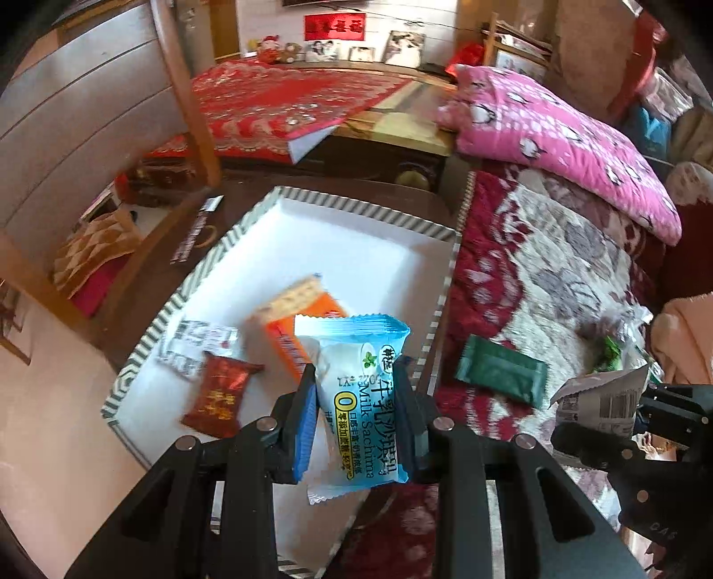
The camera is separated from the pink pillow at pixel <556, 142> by 319 millimetres.
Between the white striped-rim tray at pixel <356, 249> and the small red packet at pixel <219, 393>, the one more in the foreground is the small red packet.
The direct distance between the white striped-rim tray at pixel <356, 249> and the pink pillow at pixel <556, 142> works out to 413 millimetres.
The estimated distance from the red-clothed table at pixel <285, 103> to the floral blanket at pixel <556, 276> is 758 millimetres.
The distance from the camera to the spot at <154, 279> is 279 millimetres.
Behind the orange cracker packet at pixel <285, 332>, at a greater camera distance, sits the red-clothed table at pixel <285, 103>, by 406 millimetres.
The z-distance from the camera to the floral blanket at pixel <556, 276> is 297 millimetres.
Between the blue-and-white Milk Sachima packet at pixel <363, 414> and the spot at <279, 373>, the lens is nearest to the blue-and-white Milk Sachima packet at pixel <363, 414>.
